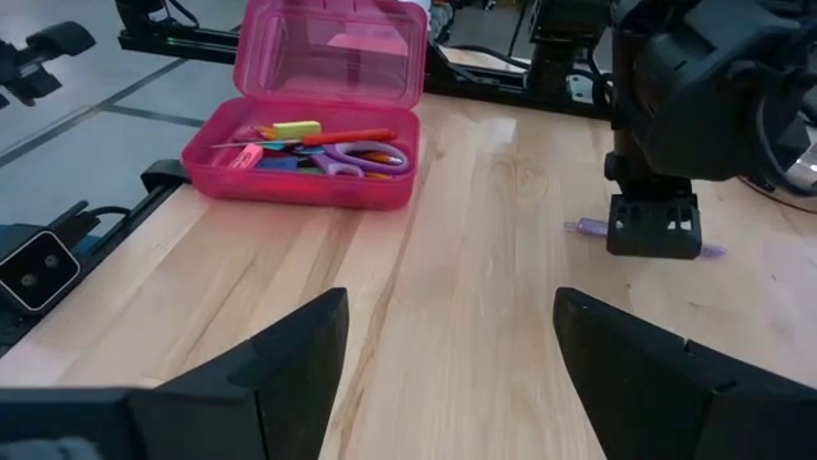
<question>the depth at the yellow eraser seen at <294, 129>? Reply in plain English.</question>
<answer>It's about 43.8 cm away.</answer>
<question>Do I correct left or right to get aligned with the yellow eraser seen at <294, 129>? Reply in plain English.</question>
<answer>Left, no doubt.</answer>
